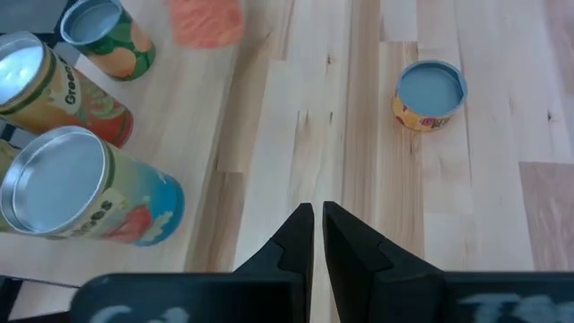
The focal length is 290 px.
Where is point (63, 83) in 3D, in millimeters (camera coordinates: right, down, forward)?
(-176, -63, 224)

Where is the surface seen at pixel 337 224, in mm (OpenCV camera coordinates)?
(14, 17, 83)

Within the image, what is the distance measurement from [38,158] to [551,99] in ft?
1.470

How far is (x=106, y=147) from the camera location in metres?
0.181

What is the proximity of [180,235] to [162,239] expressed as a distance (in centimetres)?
1.5

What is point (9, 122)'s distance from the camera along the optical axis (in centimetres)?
21.3

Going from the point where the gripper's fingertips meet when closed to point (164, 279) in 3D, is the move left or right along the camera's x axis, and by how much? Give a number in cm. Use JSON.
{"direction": "left", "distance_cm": 2.5}

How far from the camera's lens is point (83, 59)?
13.55 inches

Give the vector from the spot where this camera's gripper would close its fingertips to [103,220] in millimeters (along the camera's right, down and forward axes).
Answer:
(-127, 16, 71)

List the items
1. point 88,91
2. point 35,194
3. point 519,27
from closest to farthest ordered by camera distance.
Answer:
1. point 35,194
2. point 88,91
3. point 519,27

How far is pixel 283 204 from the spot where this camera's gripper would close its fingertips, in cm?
19.0

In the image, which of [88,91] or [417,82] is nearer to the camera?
[88,91]

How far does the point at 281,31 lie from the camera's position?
379 millimetres

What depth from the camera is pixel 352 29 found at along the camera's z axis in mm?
363

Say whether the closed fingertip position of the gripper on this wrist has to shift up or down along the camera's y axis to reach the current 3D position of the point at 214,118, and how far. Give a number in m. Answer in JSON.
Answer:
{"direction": "up", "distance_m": 0.065}

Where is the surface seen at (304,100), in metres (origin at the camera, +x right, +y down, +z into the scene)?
(0.017, -0.075, 0.337)

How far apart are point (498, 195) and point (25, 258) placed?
0.445 metres

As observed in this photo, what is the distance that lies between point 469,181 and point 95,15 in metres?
0.405

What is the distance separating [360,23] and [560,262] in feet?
1.047

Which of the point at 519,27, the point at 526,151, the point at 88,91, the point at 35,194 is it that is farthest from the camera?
the point at 519,27

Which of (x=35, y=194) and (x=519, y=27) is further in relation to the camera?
(x=519, y=27)

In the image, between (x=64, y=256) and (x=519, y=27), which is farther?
(x=519, y=27)

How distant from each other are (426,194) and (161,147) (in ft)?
0.864

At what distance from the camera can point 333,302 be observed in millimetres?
259

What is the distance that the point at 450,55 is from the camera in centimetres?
33.0

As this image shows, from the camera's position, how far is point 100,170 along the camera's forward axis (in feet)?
0.578

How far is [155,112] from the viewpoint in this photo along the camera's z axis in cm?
30.4
